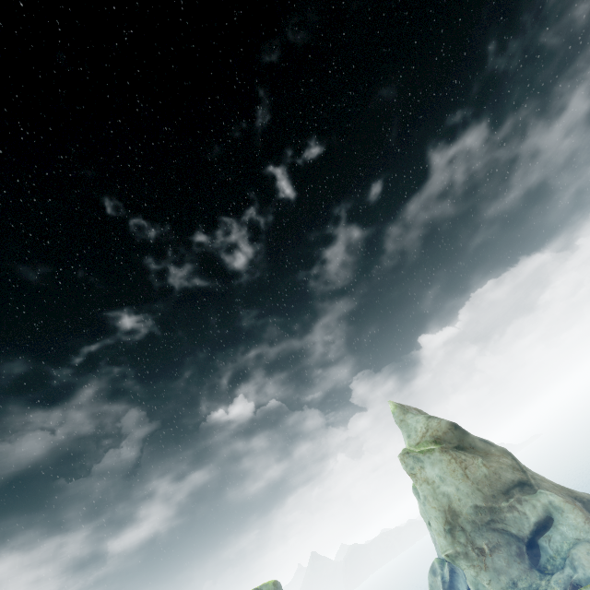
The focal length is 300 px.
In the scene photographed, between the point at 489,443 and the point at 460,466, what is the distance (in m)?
5.33

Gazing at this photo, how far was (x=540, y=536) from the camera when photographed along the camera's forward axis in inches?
1129

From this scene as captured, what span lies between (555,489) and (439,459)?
10.9m

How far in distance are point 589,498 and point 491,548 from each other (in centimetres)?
1102

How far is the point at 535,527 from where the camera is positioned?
28.9 metres

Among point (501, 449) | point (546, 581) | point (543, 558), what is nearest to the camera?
point (546, 581)

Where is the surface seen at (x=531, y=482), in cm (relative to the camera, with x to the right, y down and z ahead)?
(2539, 2014, 3167)

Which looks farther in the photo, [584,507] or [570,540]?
[584,507]

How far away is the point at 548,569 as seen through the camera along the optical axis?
89.5 ft

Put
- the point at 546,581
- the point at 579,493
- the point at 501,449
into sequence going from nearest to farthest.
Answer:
the point at 546,581
the point at 579,493
the point at 501,449

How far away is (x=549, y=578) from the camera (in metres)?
26.2

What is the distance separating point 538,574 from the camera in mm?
27047

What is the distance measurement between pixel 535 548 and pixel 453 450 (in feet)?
33.1

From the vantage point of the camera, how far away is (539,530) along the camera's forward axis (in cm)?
2877

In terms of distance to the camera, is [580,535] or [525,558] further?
[525,558]

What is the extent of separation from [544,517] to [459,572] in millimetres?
21211

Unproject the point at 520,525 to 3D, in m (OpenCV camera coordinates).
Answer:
(22.58, 23.13, 29.55)

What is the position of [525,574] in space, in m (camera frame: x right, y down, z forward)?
(21.52, 26.07, 27.48)

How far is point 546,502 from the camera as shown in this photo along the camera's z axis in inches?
1155

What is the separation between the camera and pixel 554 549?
2766cm

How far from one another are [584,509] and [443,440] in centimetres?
1286

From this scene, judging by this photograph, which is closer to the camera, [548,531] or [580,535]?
[580,535]

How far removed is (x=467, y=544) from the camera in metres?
30.7
